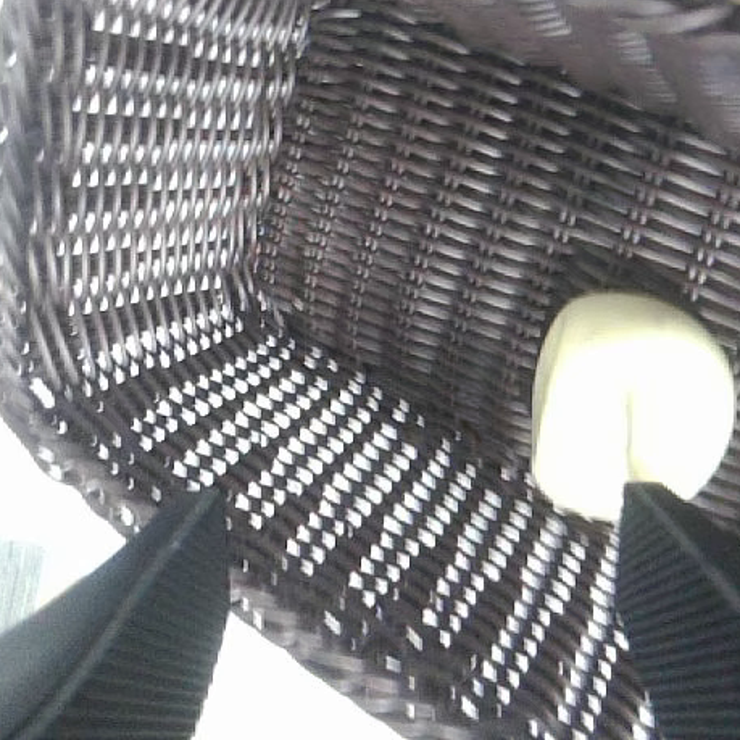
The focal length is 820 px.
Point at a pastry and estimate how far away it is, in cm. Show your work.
Position in the image: (636, 402)
Edge pixels: (532, 405), (733, 410)
Size in the image = sqrt((733 - 532)**2 + (410 - 405)**2) = 201 px
Actual size ~ 5.5 cm
Depth = focal length * actual size / size in the image = 820 * 5.5 / 201 = 22.4 cm
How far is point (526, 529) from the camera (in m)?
0.256
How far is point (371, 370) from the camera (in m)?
0.270
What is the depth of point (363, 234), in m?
0.260
